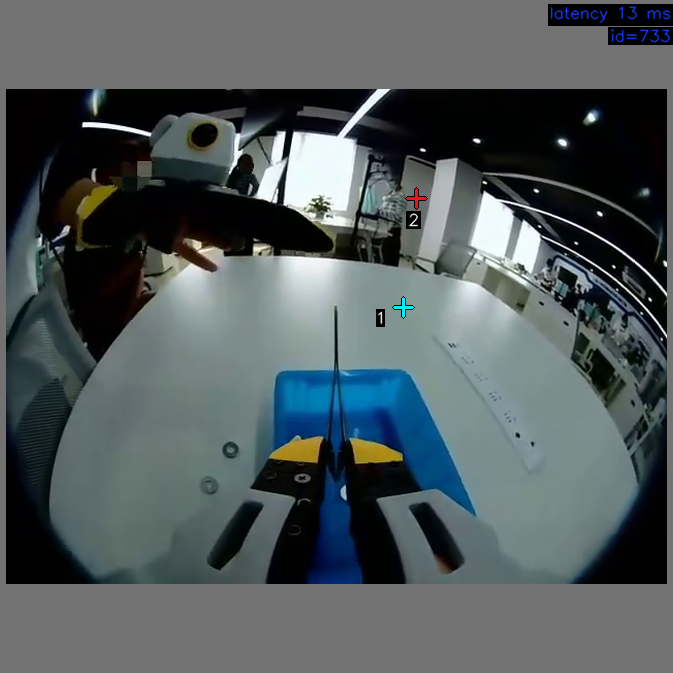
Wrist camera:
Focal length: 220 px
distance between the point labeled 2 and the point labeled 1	439 cm
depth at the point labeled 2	351 cm
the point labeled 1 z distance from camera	46 cm
